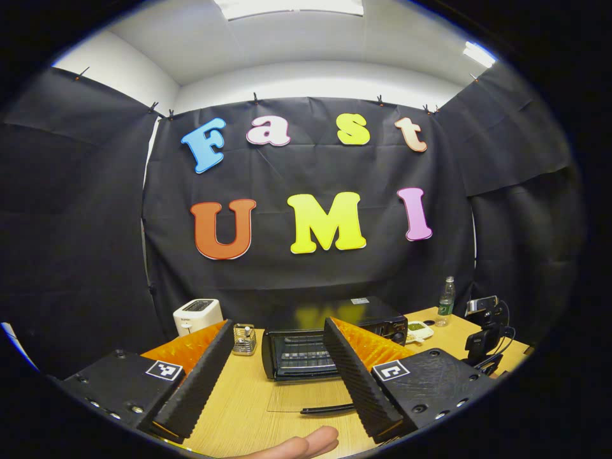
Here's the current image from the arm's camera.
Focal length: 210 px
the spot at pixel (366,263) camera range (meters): 0.835
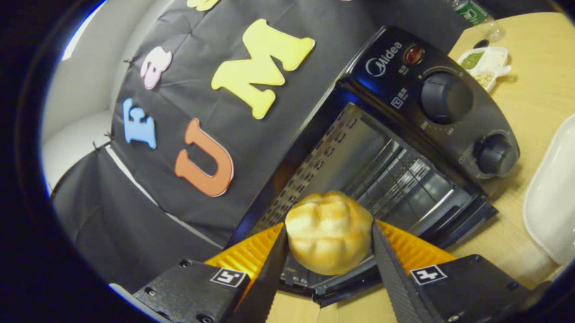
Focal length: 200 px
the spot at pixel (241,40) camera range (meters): 0.576
